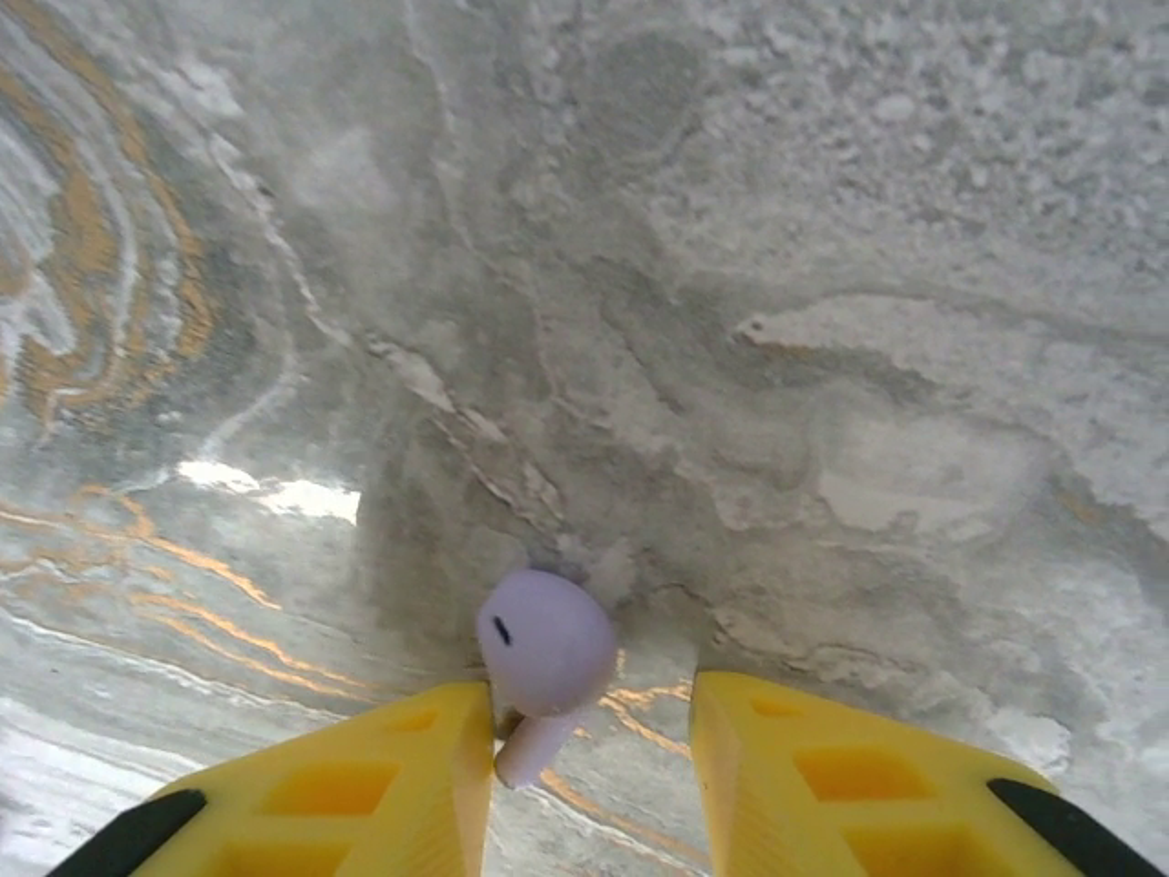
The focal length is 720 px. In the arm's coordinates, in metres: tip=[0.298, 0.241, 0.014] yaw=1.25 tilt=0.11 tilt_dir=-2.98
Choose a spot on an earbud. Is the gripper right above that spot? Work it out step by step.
Earbud: pixel (545, 634)
Spot straight below the gripper: (595, 708)
Error right in the image ≈ -0.005 m
Error up in the image ≈ 0.017 m
Image right, in the arm's axes = (cos(yaw), sin(yaw)) = (cos(1.25), sin(1.25)) = (0.315, 0.949)
Image up, in the arm's axes = (-sin(yaw), cos(yaw)) = (-0.949, 0.315)
Move = error right * image right + error up * image up = -0.005 * (0.315, 0.949) + 0.017 * (-0.949, 0.315) = (-0.018, 0.001) m
Goal = tip + move = (0.298, 0.241) + (-0.018, 0.001) = (0.280, 0.242) m
Length of the move = sqrt((-0.018)^2 + 0.001^2) = 0.018 m
Lined up (within 0.02 m)? 0.018 < 0.02, so yes
